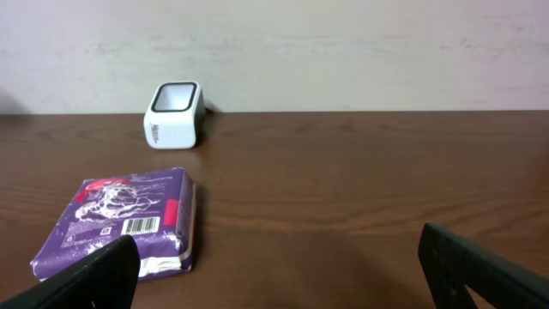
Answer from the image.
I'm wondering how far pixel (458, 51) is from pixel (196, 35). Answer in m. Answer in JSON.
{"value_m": 0.508}
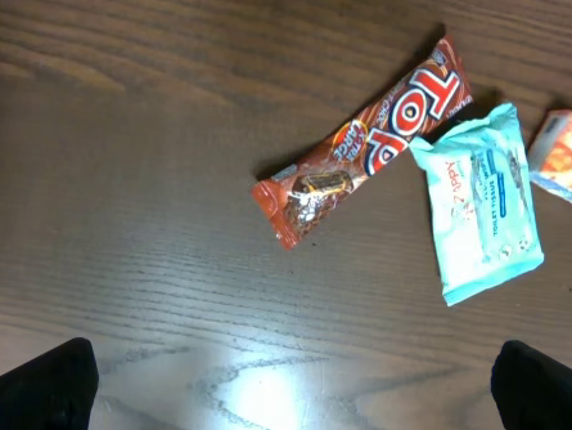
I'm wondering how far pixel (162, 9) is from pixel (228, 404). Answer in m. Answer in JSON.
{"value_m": 0.291}
